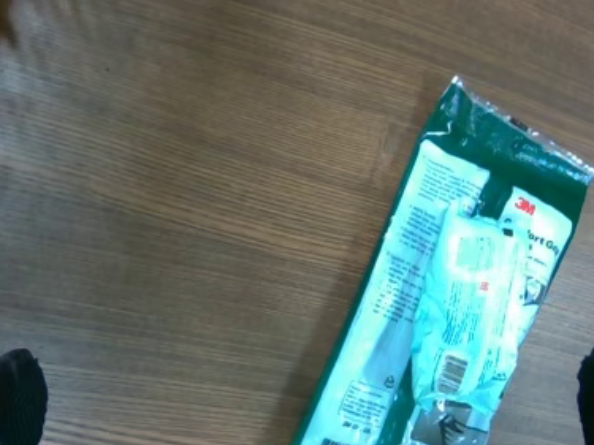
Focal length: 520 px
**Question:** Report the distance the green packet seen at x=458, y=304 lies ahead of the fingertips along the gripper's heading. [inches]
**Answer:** Roughly 6.8 inches.

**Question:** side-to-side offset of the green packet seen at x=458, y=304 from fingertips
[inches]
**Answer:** Right 3.4 inches.

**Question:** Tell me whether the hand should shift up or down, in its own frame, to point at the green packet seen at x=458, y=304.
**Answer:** Down.

